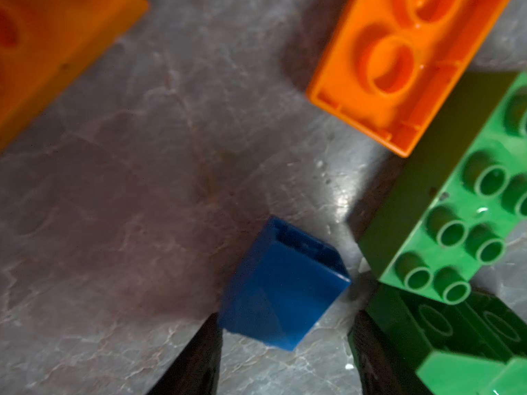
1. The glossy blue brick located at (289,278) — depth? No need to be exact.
approximately 3in
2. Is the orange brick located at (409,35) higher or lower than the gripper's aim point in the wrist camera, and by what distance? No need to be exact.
4in up
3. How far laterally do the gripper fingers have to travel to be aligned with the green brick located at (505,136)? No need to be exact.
2in right
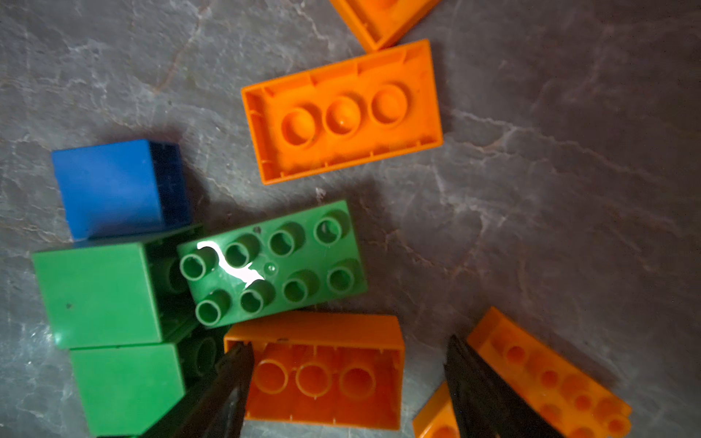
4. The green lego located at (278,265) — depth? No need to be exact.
approximately 3in
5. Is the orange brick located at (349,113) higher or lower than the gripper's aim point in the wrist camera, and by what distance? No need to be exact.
3in up
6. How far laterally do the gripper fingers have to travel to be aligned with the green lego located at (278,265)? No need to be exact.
1in left
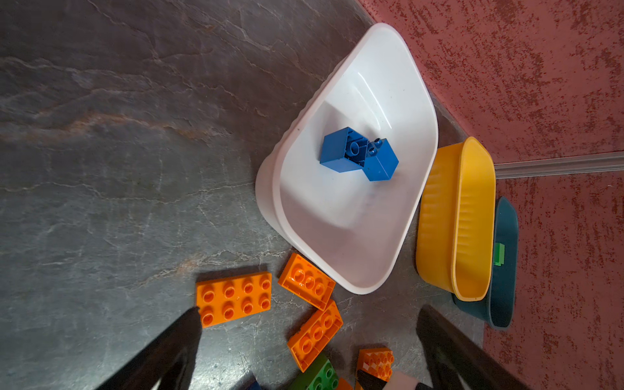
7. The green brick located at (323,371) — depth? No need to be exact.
approximately 9in
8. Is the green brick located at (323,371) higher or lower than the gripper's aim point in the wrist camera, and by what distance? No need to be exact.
7in down
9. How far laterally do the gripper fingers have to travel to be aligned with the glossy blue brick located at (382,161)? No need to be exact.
4in right
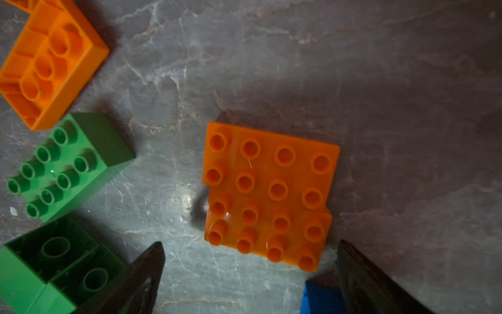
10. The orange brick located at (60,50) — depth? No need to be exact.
approximately 4in
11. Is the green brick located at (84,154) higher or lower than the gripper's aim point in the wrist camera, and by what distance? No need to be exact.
2in up
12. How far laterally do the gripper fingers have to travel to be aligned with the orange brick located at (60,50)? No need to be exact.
4in left
